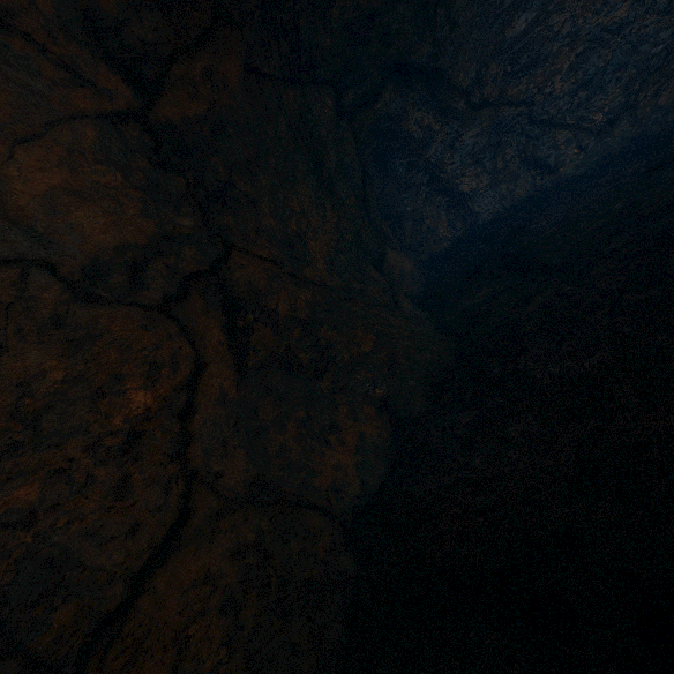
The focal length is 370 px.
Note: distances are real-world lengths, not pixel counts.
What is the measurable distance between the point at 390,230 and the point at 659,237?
5.05m

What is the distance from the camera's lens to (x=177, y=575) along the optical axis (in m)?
2.08

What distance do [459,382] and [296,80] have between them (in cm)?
475

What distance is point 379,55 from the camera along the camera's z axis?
601 cm

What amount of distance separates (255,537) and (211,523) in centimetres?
30

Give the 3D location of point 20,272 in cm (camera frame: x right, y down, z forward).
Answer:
(-197, -40, 234)

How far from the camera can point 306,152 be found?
5738mm

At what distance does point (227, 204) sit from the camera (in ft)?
13.5

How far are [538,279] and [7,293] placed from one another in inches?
196

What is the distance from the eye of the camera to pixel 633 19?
564 cm

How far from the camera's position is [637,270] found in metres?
3.29

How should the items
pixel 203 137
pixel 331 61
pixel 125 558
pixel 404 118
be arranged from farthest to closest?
pixel 404 118, pixel 331 61, pixel 203 137, pixel 125 558

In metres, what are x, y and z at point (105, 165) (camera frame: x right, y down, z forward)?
(-1.97, -1.46, 3.21)

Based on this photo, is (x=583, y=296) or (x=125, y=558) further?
(x=583, y=296)

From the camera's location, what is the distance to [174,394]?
2.59 meters

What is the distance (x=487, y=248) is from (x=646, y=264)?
10.7ft

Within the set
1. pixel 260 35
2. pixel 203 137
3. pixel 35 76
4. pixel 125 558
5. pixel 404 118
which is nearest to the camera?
pixel 125 558

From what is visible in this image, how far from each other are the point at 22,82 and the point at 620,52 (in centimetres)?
794

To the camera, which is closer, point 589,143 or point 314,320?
point 314,320

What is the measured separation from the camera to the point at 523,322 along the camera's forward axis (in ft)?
12.1

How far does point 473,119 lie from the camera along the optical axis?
6930 mm

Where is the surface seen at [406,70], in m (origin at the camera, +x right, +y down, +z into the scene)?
(1.26, -4.78, 6.68)
